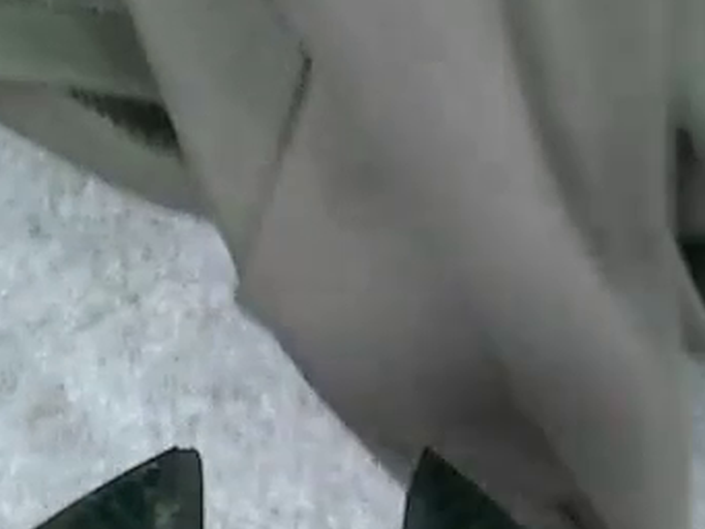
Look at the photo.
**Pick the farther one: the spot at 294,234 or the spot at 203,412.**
The spot at 203,412

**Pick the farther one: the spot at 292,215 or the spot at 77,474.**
The spot at 77,474

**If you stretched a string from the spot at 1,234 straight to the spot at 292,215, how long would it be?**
0.054 m

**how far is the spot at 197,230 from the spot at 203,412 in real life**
0.037 m

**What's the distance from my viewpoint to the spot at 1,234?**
0.159 m

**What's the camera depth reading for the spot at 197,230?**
0.162 m

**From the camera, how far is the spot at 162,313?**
0.168 m

